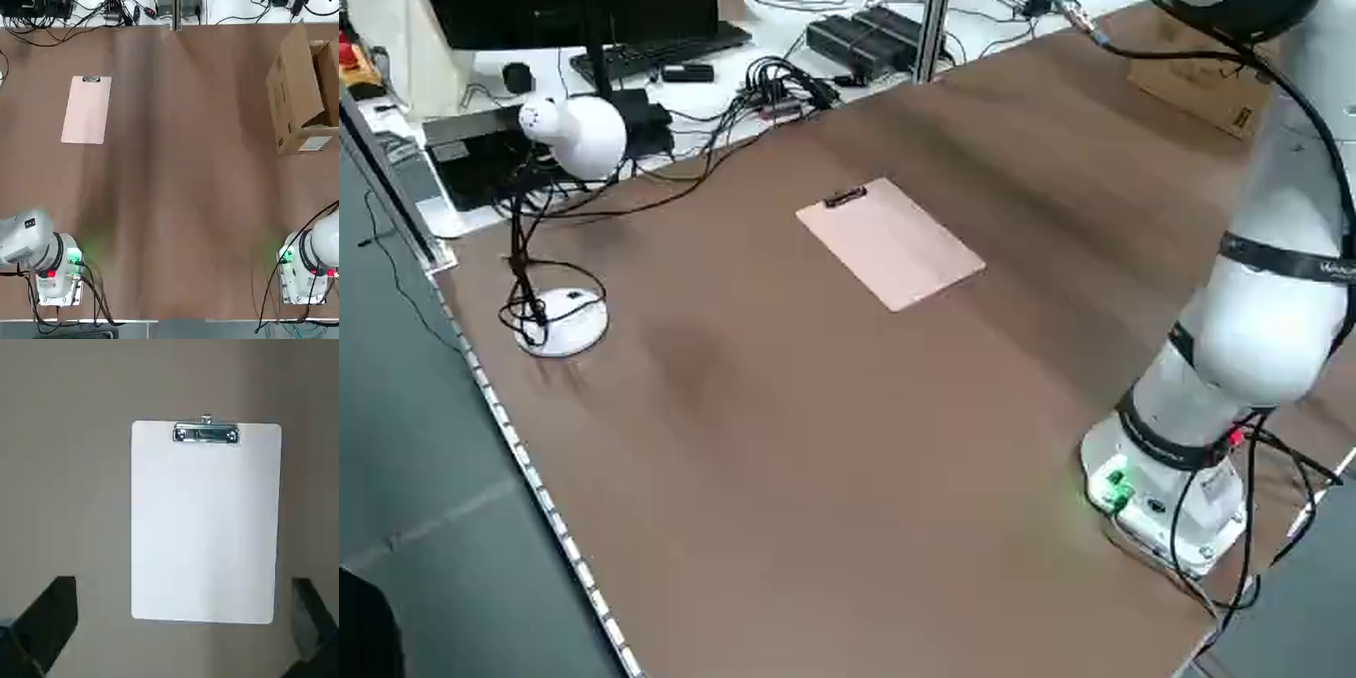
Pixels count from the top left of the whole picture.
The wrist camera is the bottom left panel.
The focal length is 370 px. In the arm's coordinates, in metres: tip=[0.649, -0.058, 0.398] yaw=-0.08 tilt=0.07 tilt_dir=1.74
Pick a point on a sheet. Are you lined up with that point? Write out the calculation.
Sheet: at (207, 521)
Going straight down, the gripper lands at: (209, 483)
Gap right in the image ≈ -0.003 m
Gap up in the image ≈ -0.059 m
Image right, in the arm's axes = (cos(yaw), sin(yaw)) = (cos(-0.08), sin(-0.08)) = (0.997, -0.080)
Image up, in the arm's axes = (-sin(yaw), cos(yaw)) = (0.080, 0.997)
Move = gap right × image right + gap up × image up = -0.003 × (0.997, -0.080) + (-0.059) × (0.080, 0.997) = (-0.008, -0.059) m
New position = tip + move = (0.649, -0.058) + (-0.008, -0.059) = (0.641, -0.117) m
Length of the move = √((-0.008)² + (-0.059)²) = 0.060 m
Lined up (within 0.02 m)? 0.060 ≥ 0.02, so no
